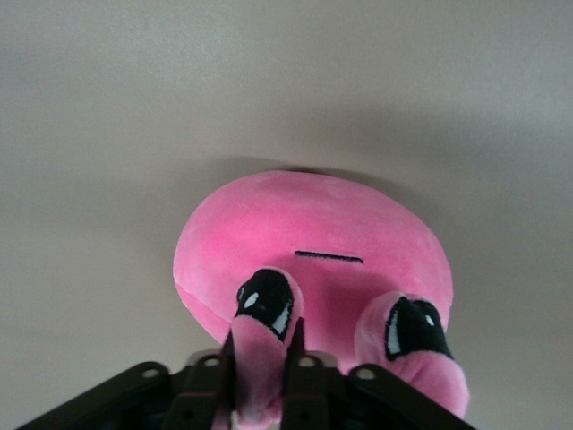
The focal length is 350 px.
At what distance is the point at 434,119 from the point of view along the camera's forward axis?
0.896 feet

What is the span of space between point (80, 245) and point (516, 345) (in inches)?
17.35

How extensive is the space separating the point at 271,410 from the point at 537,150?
0.29m

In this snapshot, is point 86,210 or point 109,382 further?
point 86,210

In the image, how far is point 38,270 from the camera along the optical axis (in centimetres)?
33.3

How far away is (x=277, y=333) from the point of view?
132 millimetres

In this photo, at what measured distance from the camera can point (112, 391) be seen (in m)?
0.10

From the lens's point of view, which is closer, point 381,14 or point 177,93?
point 381,14

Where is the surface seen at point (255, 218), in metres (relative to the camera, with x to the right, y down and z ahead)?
(-0.018, 0.000, 0.190)

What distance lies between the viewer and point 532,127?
0.27m

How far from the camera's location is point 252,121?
0.28 m

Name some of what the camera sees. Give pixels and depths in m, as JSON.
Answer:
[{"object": "pink toy", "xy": [313, 233], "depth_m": 0.185}]

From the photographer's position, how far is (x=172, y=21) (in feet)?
0.83

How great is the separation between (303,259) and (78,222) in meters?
0.24

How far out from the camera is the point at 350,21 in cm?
25.0

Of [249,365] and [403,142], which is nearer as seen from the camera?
[249,365]

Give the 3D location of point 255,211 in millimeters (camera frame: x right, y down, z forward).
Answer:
(-18, -4, 191)

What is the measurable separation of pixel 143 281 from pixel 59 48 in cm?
20.6
